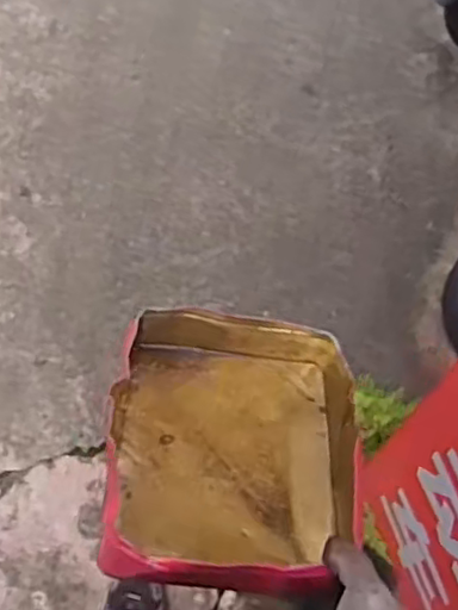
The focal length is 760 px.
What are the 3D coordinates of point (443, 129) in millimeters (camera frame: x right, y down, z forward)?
(634, -521, 2278)

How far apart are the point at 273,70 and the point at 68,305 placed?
1.02 m

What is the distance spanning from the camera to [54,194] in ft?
6.60

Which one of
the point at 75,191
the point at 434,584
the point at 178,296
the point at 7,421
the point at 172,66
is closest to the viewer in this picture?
the point at 434,584

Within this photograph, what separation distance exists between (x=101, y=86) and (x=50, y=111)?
0.17 metres

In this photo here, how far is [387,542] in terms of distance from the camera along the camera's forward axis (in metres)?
1.43

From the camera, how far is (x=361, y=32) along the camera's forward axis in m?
2.55

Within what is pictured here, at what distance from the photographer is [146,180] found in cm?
204.5

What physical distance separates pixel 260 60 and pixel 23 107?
72.1cm

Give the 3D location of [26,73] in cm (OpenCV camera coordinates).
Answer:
(-60.2, -69.0, 228.1)

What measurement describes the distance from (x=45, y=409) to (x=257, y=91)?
116.5 cm

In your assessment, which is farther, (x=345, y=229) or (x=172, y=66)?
(x=172, y=66)

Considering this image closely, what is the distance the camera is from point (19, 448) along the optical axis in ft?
5.29

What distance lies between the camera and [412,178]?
6.922ft

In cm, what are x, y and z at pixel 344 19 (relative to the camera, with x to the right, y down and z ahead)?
(38.7, -96.2, 259.7)

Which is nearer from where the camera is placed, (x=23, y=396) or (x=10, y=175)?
(x=23, y=396)

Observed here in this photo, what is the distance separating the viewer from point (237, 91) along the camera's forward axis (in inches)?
89.30

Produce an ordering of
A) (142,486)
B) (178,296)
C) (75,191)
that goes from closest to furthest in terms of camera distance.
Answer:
(142,486) < (178,296) < (75,191)

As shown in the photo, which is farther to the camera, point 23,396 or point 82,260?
point 82,260

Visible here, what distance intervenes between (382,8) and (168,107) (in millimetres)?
888

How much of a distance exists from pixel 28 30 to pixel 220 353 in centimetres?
191.1

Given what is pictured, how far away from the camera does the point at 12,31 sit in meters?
2.40

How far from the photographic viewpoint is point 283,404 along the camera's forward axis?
797mm
